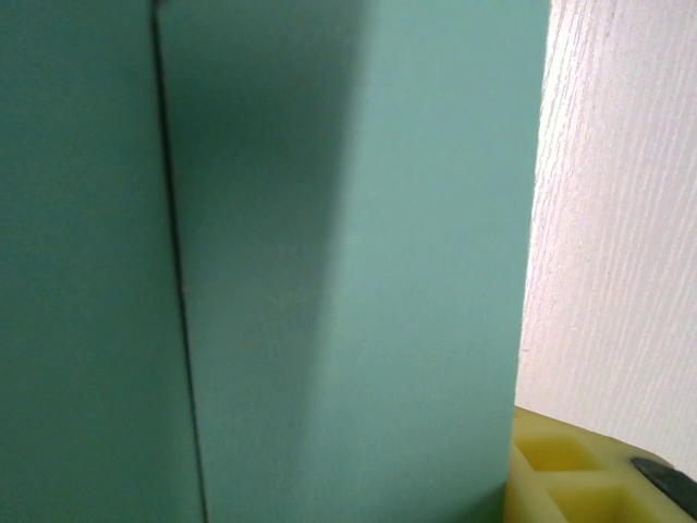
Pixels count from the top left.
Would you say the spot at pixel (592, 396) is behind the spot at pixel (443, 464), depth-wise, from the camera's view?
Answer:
Yes
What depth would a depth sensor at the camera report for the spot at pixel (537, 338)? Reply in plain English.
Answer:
Approximately 16.9 centimeters.
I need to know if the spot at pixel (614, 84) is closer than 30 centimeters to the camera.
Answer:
Yes
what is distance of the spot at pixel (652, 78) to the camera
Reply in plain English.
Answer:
Estimated at 15.3 centimeters.
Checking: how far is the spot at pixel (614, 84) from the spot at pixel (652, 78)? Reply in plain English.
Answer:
Close to 1.5 centimeters.
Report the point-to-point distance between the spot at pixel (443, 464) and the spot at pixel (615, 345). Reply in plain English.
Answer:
I get 15.1 centimeters.
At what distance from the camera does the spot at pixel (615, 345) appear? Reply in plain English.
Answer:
Estimated at 17.5 centimeters.
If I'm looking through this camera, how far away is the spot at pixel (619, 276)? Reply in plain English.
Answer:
The spot at pixel (619, 276) sits about 16.8 centimeters away.
